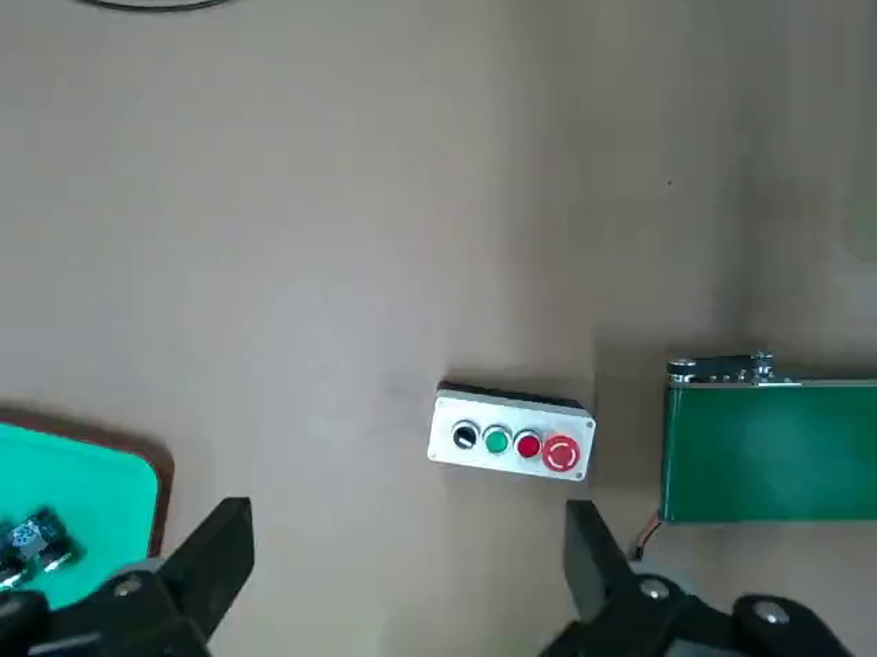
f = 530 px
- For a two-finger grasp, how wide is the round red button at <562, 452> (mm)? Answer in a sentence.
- The breadth of the round red button at <562, 452> is about 38 millimeters.
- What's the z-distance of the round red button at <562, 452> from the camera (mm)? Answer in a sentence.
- The round red button at <562, 452> has a depth from the camera of 540 millimeters.
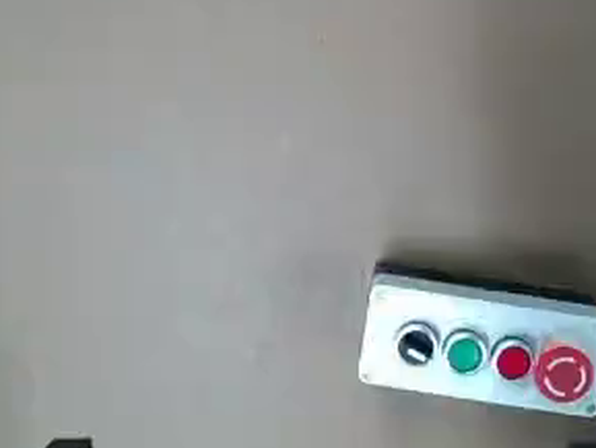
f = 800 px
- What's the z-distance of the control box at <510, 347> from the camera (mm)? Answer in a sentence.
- The control box at <510, 347> has a depth from the camera of 539 millimeters.
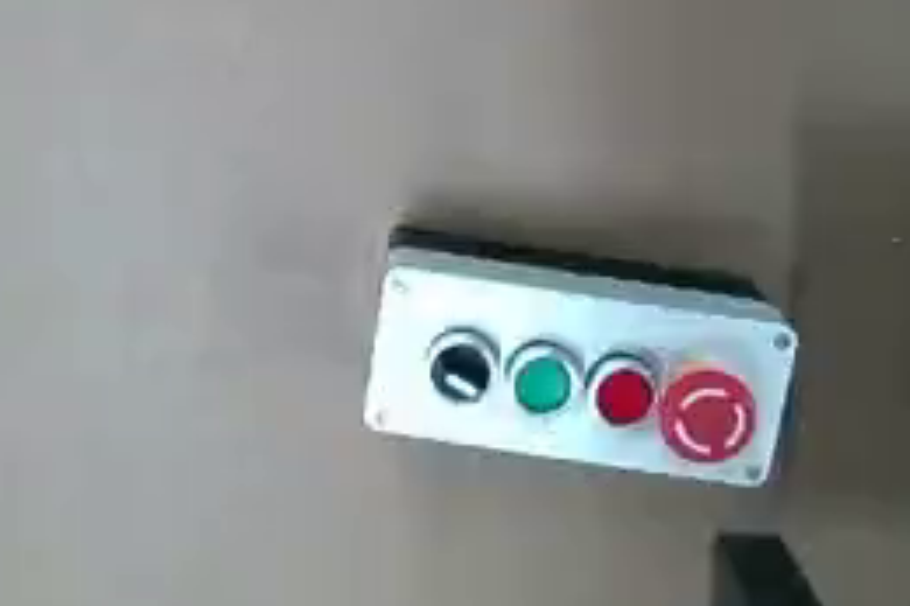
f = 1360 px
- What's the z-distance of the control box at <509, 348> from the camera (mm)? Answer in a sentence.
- The control box at <509, 348> has a depth from the camera of 553 millimeters.
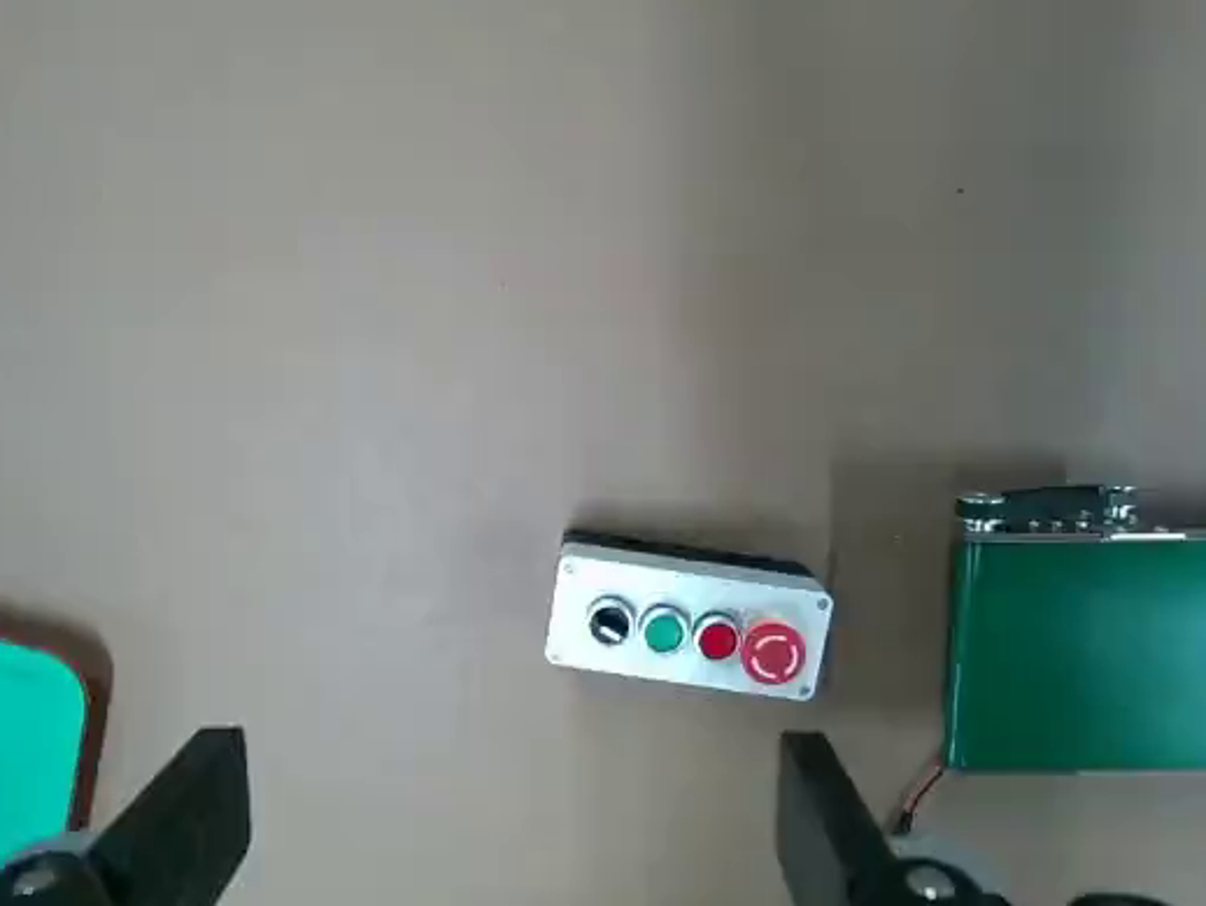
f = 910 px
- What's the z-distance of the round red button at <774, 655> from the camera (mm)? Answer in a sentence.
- The round red button at <774, 655> has a depth from the camera of 538 millimeters.
